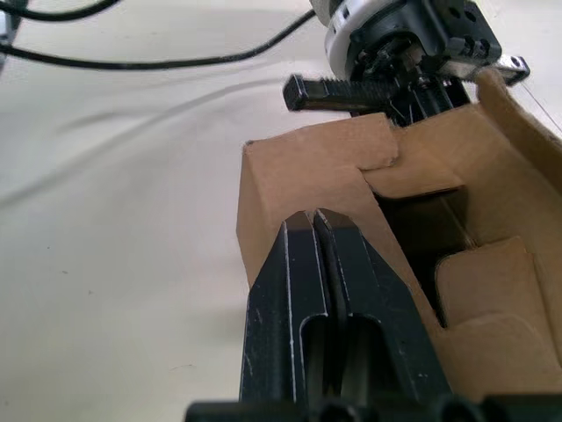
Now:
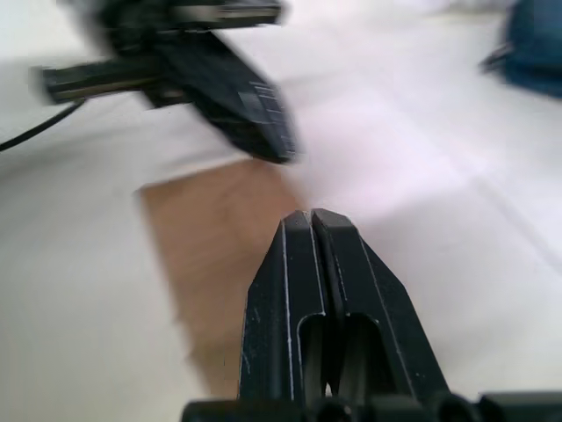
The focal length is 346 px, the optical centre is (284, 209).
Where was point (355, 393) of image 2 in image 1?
on the gripper
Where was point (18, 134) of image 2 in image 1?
[99, 56]
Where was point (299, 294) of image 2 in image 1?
on the gripper
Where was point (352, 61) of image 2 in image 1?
hidden
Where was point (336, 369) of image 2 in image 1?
on the gripper
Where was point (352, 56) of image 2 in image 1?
hidden
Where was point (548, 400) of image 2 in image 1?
on the gripper
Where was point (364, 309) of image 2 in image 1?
on the gripper
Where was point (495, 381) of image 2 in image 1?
out of view
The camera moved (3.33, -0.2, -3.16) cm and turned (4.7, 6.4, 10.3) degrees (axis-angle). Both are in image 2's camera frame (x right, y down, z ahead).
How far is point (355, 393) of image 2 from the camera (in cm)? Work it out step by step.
Same point in image 1: it moves with the camera, so can't triangulate
Depth ≈ 6.2 cm
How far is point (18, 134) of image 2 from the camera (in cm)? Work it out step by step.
Same point in image 1: (99, 56)
Lens distortion: too large to triangulate
Depth ≈ 24.1 cm
